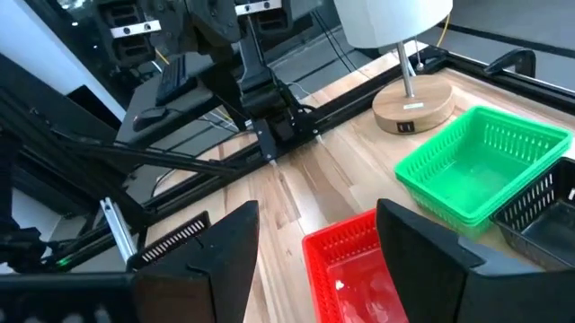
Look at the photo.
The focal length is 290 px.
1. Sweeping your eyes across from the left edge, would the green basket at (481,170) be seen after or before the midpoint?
After
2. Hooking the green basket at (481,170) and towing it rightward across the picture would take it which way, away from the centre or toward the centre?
Away from the centre
